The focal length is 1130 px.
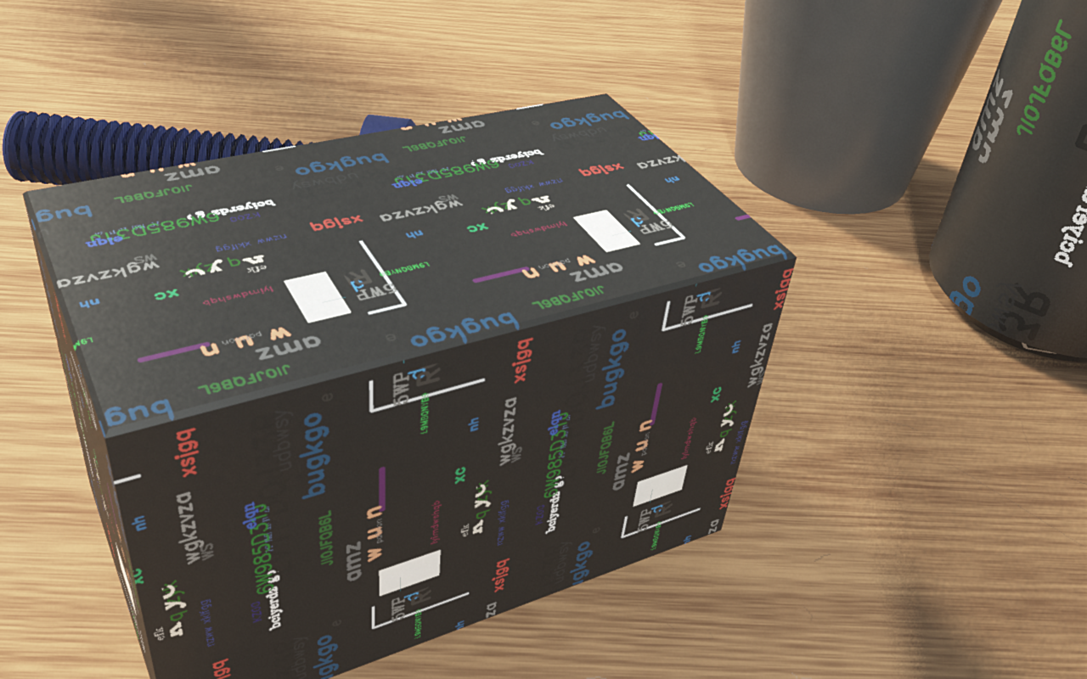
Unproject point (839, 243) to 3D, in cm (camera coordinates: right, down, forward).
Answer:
(9.1, -2.9, 34.5)

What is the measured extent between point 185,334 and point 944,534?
0.172m

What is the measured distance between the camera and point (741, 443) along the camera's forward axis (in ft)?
0.754

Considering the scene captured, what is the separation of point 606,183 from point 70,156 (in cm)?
16.6

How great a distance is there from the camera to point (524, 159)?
21.9 cm

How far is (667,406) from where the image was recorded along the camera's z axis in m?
0.209

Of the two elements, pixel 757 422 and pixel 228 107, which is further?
pixel 228 107

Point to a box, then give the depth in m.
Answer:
[402,377], 0.172 m

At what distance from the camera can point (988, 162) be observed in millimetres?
295

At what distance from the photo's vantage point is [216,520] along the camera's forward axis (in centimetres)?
17.1

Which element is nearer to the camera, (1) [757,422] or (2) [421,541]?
(2) [421,541]

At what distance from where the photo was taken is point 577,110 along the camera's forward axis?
0.237 meters

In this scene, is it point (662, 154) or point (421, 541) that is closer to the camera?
point (421, 541)

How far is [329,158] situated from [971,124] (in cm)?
28.9

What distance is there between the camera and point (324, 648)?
0.203 m

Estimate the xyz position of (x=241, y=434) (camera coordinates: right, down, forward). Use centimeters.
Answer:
(-4.4, 1.4, 16.3)

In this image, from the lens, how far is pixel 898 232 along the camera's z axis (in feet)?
1.156

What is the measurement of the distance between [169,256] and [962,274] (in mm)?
216
